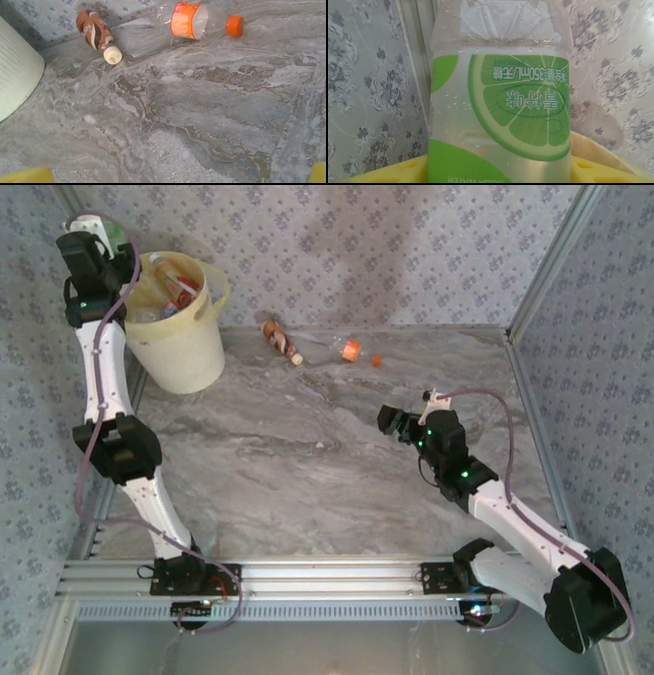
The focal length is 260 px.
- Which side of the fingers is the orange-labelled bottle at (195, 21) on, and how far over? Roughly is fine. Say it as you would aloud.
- twenty-six millimetres right
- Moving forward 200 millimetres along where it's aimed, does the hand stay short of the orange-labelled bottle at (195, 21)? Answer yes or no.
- yes
